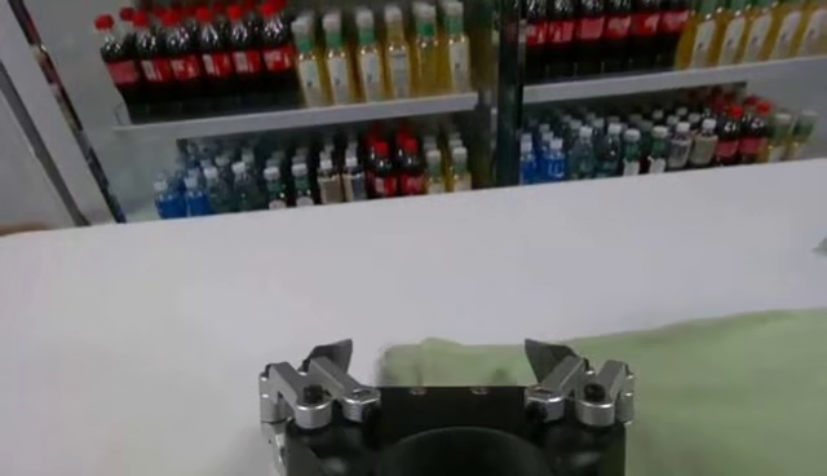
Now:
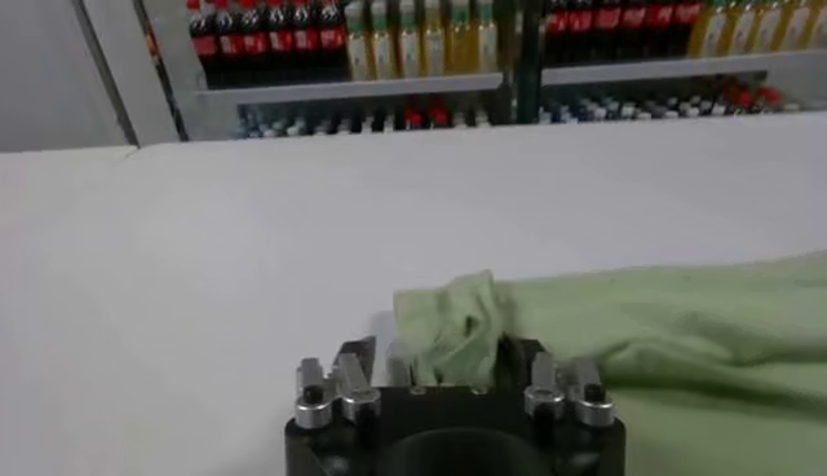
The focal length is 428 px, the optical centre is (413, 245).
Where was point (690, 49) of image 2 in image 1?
[678, 60]
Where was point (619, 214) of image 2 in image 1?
[747, 373]
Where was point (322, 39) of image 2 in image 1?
[266, 61]
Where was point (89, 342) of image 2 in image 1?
out of view
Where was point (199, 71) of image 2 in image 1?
[118, 103]
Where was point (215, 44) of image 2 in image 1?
[135, 70]
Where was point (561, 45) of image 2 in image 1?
[541, 59]
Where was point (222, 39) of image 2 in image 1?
[144, 64]
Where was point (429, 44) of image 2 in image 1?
[393, 63]
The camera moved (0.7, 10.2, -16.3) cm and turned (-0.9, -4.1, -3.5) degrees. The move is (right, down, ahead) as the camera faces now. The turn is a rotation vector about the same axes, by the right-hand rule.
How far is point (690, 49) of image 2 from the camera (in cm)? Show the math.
Match in image 1: (678, 60)
Lens distortion: small
Without the rotation = (678, 60) rotated by (0.9, 4.1, 3.5) degrees = (736, 61)
Disparity in x = 736 - 690 = 46 px
Pixels from centre = 736 - 413 = 323 px
Depth = (focal length × move right - pixels from centre × move ahead) / disparity = (428 × 0.7 - 323 × (-16.3)) / 46 = (299.6 - (-5264.9)) / 46 = 5564.5 / 46 = 121.0 cm
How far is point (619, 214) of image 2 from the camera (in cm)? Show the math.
Match in image 1: (747, 373)
Lens distortion: small
Without the rotation = (747, 373) rotated by (0.9, 4.1, 3.5) degrees = (788, 395)
Disparity in y = 395 - 214 = 181 px
Pixels from centre = 395 - 245 = 150 px
Depth = (focal length × move down - pixels from centre × move ahead) / disparity = (428 × 10.2 - 150 × (-16.3)) / 181 = (4365.6 - (-2445)) / 181 = 6810.6 / 181 = 37.6 cm
